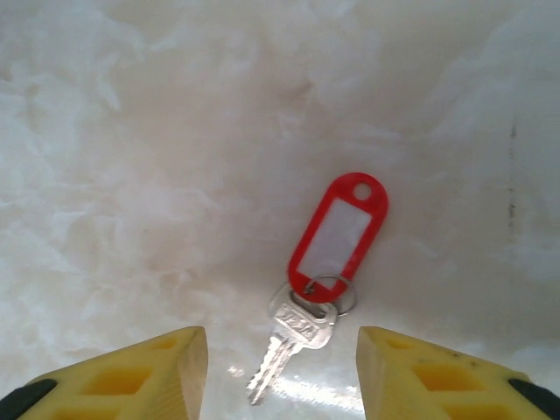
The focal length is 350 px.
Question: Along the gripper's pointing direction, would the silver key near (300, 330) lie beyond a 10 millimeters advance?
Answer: yes

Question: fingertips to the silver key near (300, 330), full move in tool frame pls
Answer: 0.3 inches right, 0.9 inches down, 1.1 inches forward.

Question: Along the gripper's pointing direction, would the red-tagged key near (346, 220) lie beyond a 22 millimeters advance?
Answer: yes

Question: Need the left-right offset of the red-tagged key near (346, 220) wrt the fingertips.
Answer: 0.9 inches right.

